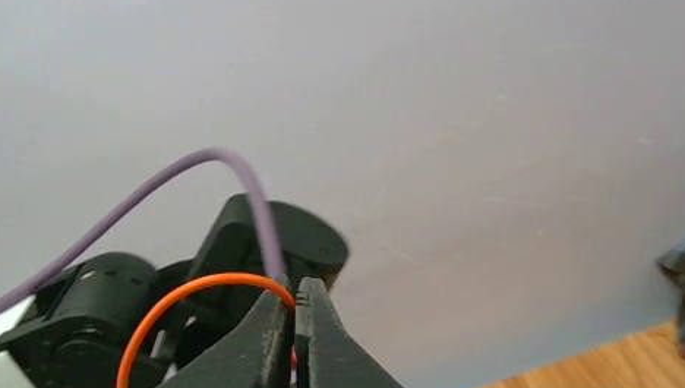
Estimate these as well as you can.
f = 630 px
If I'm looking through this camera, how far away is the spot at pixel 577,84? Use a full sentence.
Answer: The range from the camera to the spot at pixel 577,84 is 26.2 in.
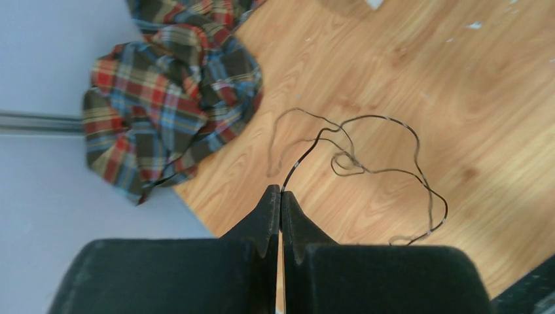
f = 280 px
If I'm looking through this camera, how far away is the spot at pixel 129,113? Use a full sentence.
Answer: The range from the camera to the spot at pixel 129,113 is 19.4 in.
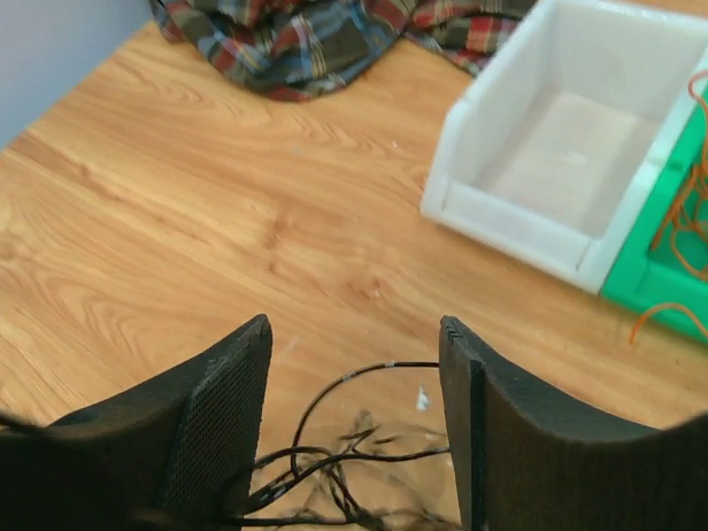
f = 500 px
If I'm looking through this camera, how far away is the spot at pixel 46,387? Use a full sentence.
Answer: The range from the camera to the spot at pixel 46,387 is 13.6 in.
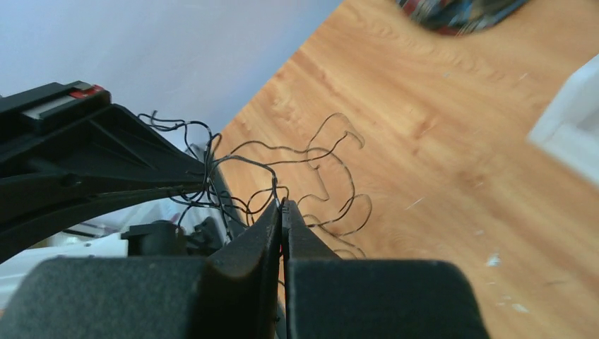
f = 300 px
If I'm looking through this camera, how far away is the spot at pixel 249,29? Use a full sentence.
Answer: The range from the camera to the spot at pixel 249,29 is 22.5 in.
